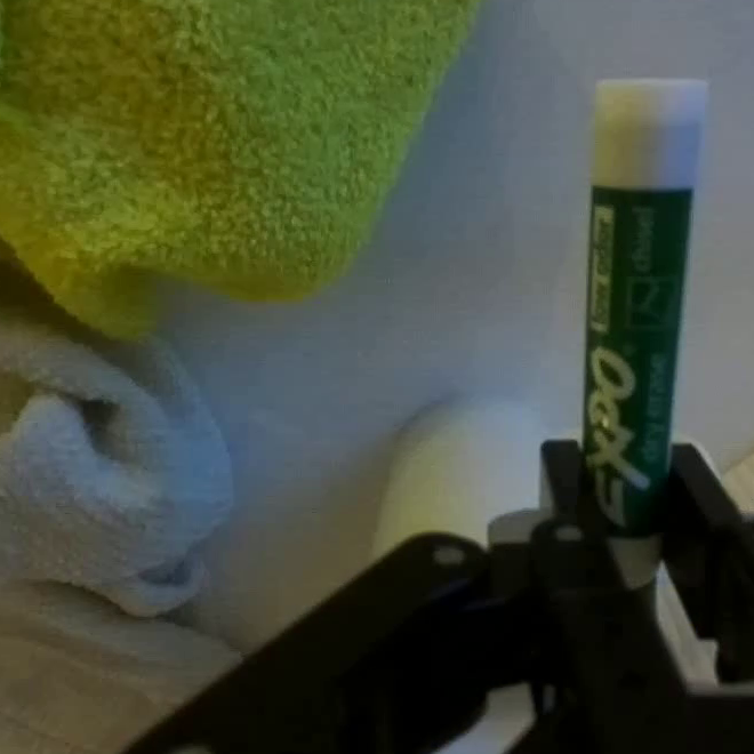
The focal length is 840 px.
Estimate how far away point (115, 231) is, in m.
0.195
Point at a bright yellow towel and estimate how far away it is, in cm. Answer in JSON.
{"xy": [206, 125], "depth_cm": 18.5}
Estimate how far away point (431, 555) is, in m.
0.119
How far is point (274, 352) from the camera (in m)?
0.286
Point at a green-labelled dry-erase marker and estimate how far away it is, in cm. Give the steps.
Pixel: (640, 286)
Endpoints: (628, 534), (651, 78)
Span in the image = √((651 − 628)² + (534 − 78)²) = 457 px
True span ≈ 7.9 cm
Depth = focal length × true span / span in the image = 840 × 7.9 / 457 = 14.5 cm
